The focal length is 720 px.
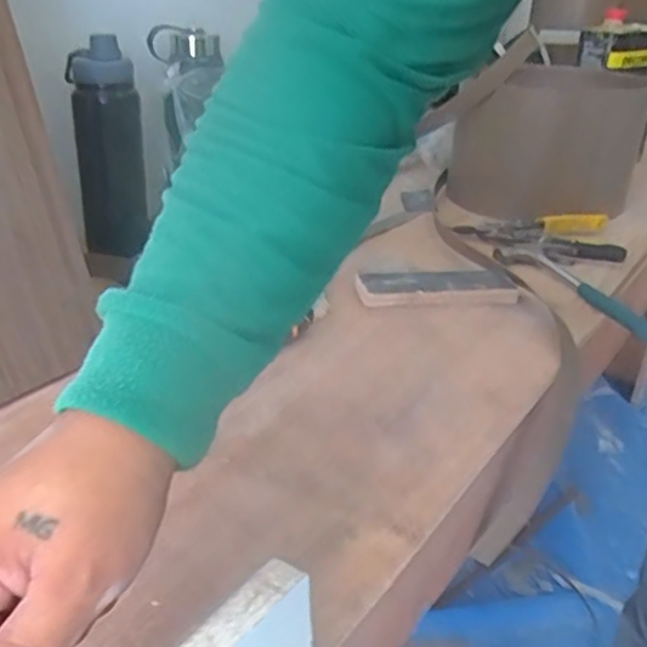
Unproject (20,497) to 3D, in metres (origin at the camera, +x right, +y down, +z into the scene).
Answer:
(-0.108, 0.062, 0.249)

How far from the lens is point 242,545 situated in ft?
1.50

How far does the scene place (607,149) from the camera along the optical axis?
3.805 ft

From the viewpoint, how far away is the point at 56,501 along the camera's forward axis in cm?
24.7

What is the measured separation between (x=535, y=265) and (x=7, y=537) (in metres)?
0.82

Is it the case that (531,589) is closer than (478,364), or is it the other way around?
(478,364)

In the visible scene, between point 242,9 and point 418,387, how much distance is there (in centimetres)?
69.0

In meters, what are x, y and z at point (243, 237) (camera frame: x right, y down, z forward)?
(-0.035, -0.037, 0.312)

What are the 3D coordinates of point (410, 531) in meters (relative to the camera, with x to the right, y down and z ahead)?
(0.059, 0.141, 0.488)

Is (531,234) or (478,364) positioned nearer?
(478,364)

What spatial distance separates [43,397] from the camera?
609mm

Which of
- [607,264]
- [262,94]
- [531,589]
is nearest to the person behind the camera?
[262,94]

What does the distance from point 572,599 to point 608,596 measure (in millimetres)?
63

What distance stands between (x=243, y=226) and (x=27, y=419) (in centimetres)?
35.9

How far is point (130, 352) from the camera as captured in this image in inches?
11.25

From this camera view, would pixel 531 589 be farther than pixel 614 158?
Yes

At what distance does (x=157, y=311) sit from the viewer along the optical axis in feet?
0.95

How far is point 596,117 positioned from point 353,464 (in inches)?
32.68

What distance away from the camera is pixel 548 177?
1.15 m

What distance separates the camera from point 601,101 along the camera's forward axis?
115.0 centimetres

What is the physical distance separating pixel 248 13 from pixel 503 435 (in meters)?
0.77

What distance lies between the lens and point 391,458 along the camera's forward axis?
0.56 m

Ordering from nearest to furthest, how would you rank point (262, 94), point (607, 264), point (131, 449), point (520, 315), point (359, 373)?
point (131, 449) < point (262, 94) < point (359, 373) < point (520, 315) < point (607, 264)
